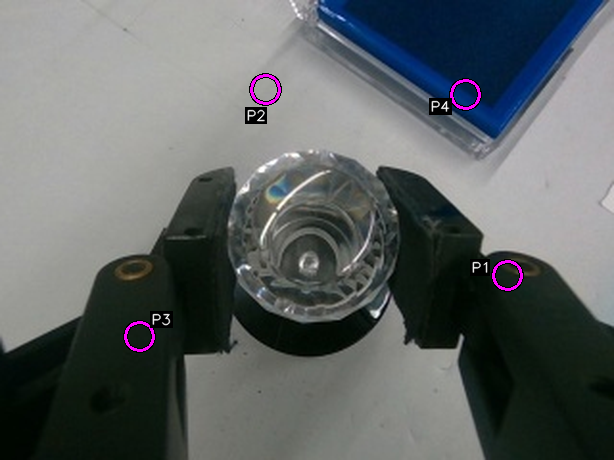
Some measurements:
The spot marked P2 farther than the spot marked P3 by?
About 10.7 centimetres.

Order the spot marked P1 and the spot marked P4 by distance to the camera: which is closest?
The spot marked P1.

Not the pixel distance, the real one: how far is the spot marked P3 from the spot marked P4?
About 13.7 centimetres.

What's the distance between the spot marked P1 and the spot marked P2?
About 12.3 centimetres.

